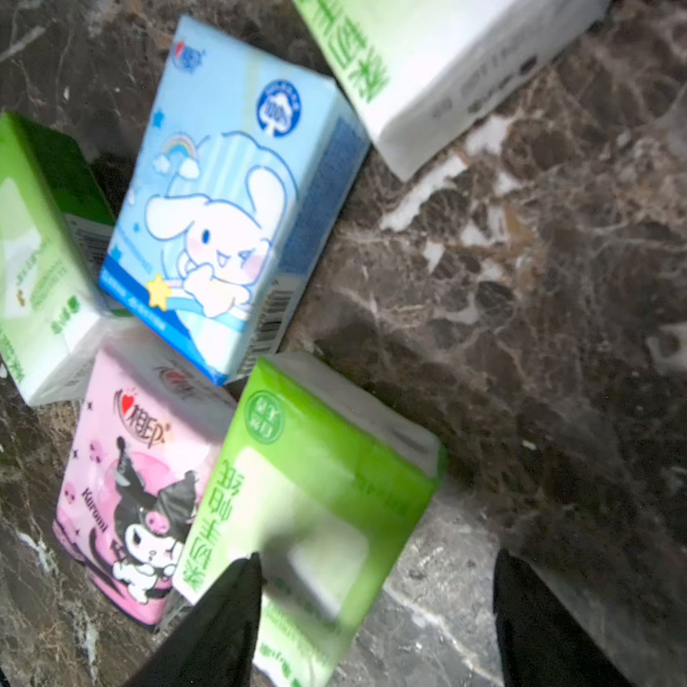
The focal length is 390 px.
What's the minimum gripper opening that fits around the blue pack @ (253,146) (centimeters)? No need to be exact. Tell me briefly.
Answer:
5 centimeters wide.
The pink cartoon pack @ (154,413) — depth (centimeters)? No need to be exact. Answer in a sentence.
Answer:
I'd say 11 centimeters.
